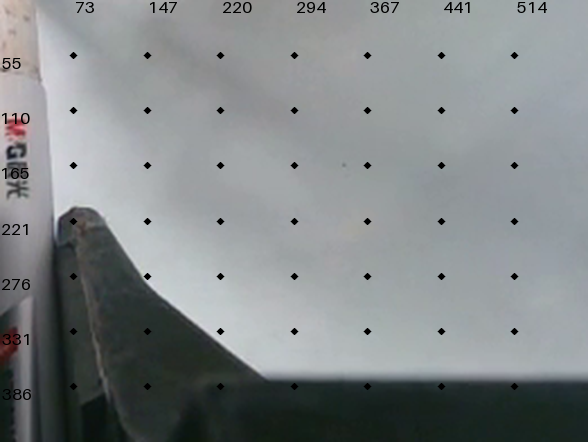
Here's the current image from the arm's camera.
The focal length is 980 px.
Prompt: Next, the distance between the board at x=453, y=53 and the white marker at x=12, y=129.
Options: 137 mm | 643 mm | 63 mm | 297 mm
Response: 63 mm

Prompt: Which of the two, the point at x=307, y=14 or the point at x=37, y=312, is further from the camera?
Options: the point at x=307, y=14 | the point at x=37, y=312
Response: the point at x=307, y=14

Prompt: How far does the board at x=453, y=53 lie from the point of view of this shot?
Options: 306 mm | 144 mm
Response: 144 mm

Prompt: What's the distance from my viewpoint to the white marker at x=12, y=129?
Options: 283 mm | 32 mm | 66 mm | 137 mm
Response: 137 mm

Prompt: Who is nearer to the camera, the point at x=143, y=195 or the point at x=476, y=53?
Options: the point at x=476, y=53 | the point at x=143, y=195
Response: the point at x=476, y=53

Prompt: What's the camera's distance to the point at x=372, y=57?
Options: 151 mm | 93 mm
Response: 151 mm

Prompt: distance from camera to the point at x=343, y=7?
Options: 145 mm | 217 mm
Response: 145 mm

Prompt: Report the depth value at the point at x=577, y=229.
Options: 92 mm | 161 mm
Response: 161 mm

